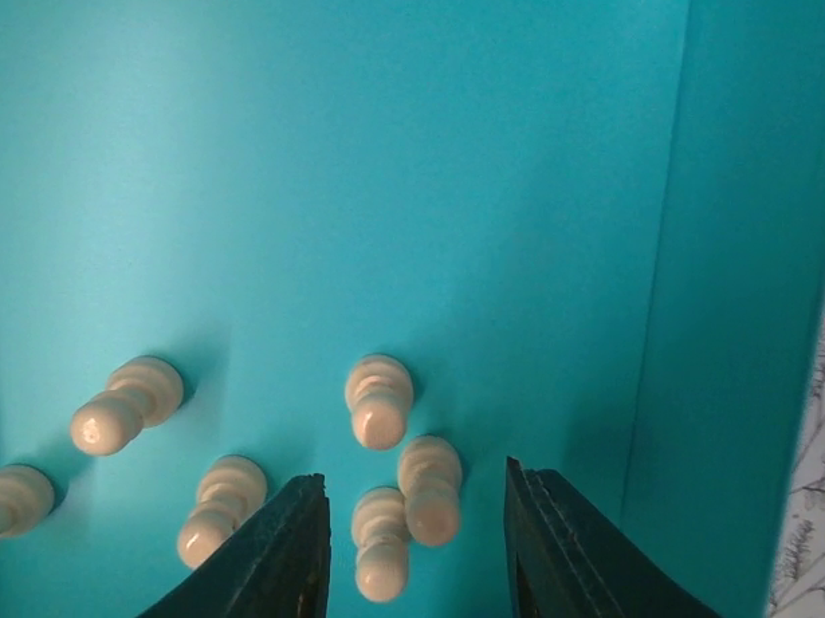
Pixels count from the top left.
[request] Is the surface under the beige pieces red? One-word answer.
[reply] Teal
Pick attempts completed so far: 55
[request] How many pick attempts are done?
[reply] 55 pick attempts
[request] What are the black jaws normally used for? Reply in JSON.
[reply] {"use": "gripping objects"}
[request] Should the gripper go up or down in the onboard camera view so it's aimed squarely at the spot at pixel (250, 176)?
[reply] up
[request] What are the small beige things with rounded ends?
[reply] Small peg-like pieces
